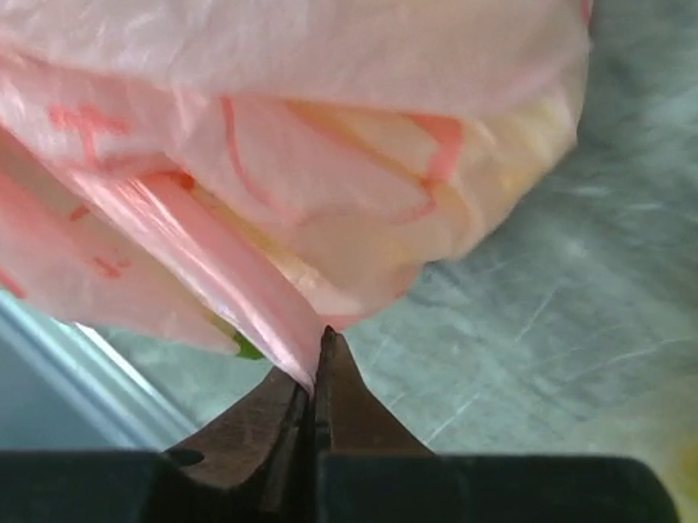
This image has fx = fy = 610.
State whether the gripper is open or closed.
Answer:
The gripper is closed, with its fingertips pinched together.
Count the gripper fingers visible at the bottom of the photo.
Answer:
Two fingers.
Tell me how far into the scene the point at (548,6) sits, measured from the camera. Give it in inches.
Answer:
5.1
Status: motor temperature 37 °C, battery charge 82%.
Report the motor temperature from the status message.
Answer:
The motor temperature is 37 °C.
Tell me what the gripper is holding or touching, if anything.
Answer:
It is pinching a twisted part of a thin pinkish-white plastic bag with red markings.
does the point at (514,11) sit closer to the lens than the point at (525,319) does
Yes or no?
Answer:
Yes
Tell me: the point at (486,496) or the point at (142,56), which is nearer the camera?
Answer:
point at (486,496)
